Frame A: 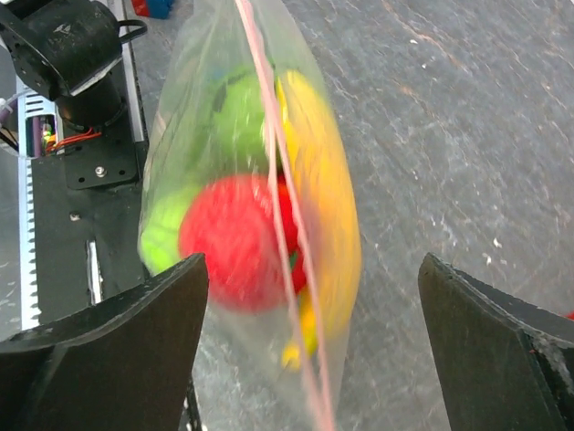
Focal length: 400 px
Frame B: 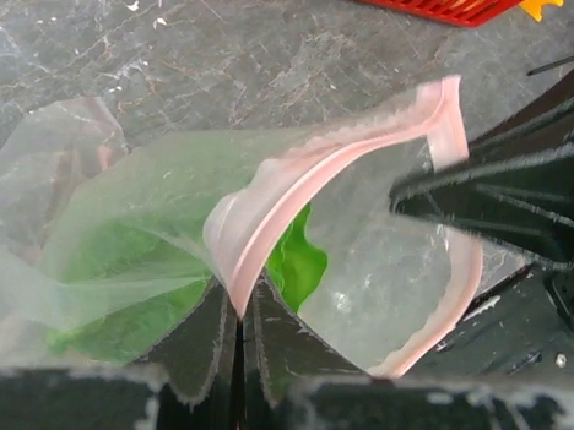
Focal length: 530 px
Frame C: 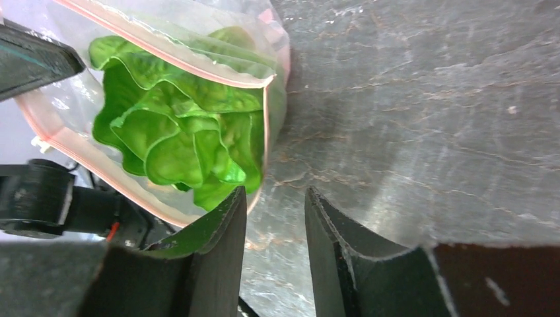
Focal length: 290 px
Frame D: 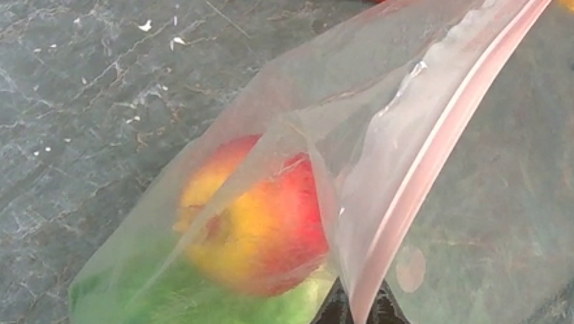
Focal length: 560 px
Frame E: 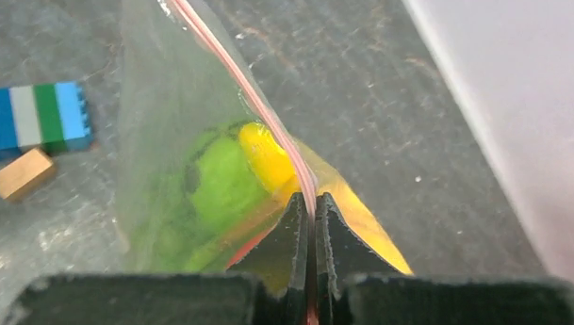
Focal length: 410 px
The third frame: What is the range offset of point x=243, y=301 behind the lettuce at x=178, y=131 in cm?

10.4

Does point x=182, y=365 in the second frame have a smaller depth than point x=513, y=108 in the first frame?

yep

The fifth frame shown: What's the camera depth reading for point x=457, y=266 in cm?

55.7

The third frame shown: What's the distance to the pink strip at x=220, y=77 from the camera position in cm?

13.8

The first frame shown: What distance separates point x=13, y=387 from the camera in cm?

5.7

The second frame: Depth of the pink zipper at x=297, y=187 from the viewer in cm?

13.6

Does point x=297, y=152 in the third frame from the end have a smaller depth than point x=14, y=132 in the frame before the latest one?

yep

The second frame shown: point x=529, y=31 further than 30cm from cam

yep

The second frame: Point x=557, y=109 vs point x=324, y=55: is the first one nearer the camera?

yep

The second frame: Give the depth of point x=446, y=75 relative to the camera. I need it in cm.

52.7

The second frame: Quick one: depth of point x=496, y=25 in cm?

56.8

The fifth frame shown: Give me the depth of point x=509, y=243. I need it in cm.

60.0

